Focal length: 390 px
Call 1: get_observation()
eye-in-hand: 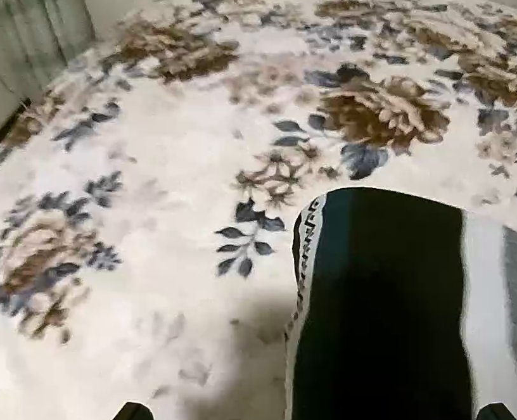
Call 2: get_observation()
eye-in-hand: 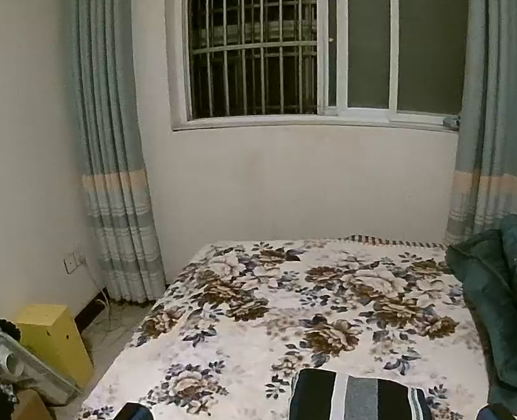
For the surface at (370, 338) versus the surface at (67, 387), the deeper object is the surface at (67, 387).
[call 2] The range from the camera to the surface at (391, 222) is 1707 mm.
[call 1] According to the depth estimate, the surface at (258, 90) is 468 mm from the camera.
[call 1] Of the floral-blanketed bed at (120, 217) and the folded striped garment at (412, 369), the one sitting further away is the floral-blanketed bed.
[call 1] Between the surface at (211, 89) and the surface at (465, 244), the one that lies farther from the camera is the surface at (211, 89).
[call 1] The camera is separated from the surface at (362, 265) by 189 mm.
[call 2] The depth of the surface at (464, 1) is 1366 mm.
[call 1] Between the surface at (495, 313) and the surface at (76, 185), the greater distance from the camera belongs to the surface at (76, 185).
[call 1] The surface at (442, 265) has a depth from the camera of 184 mm.
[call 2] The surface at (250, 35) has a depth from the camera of 1836 mm.
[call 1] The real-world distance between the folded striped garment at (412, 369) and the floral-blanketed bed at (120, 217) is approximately 294 mm.
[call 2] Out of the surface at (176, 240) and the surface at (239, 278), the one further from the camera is the surface at (176, 240).
